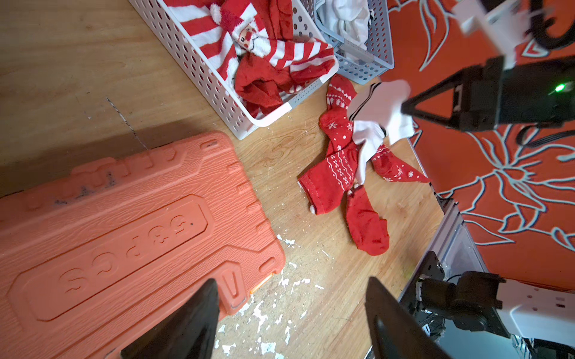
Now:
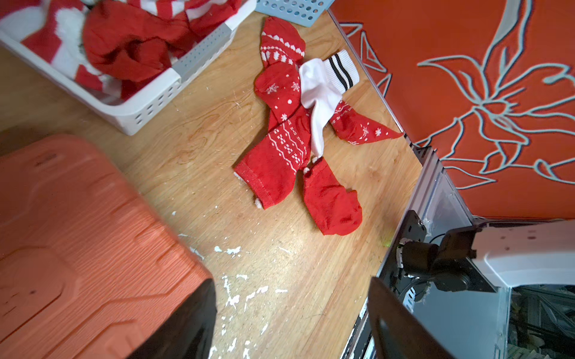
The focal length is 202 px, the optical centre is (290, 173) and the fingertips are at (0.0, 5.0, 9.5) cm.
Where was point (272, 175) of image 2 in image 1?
[325, 189]
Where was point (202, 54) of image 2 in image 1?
[304, 96]
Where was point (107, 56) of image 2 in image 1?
[244, 87]
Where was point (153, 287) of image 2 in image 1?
[252, 244]
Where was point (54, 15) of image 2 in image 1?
[228, 61]
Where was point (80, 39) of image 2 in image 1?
[233, 75]
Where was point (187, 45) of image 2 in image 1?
[288, 87]
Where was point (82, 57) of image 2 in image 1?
[231, 86]
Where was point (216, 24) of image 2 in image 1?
[312, 78]
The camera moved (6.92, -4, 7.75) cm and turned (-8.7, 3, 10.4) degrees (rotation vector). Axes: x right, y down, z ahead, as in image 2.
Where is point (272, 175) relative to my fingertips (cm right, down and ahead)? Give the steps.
Same point in image 1: (325, 189)
Lens distortion: small
Corrected for the turn = (325, 189) rotated by (8.7, -3, -10.4) degrees = (314, 153)
Disparity in x = 314 − 272 = 42 px
Pixels from centre = 314 − 290 = 24 px
Depth = (focal length × move right − pixels from centre × move ahead) ÷ disparity = (202 × 6.92 − 24 × 7.75) ÷ 42 = (1397.84 − 186) ÷ 42 = 1211.84 ÷ 42 = 28.9 cm
Right of the camera = (x − centre x) × depth ÷ focal length = (272 − 290) × 28.9 ÷ 202 = -2.6 cm
Down from the camera = (y − centre y) × depth ÷ focal length = (175 − 173) × 28.9 ÷ 202 = 0.3 cm
Offset = (right, down, depth) − fingertips = (-2.6, 0.3, 28.9) − (0.0, 5.0, 9.5) = (-2.6, -4.7, 19.4) cm
Between the fingers? no
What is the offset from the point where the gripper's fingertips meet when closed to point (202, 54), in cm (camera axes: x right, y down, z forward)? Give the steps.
Same point in image 1: (304, 96)
Lens distortion: small
Corrected for the turn = (304, 96) rotated by (8.7, -3, -10.4) degrees = (276, 58)
Disparity in x = 276 − 202 = 74 px
Pixels from centre = 276 − 290 = -14 px
Depth = (focal length × move right − pixels from centre × move ahead) ÷ disparity = (202 × 6.92 − (-14) × 7.75) ÷ 74 = (1397.84 − (-108.5)) ÷ 74 = 1506.34 ÷ 74 = 20.4 cm
Right of the camera ≈ -9.0 cm
Down from the camera ≈ -11.3 cm
Offset = (right, down, depth) − fingertips = (-9.0, -11.3, 20.4) − (0.0, 5.0, 9.5) = (-9.0, -16.3, 10.9) cm
Between the fingers? no
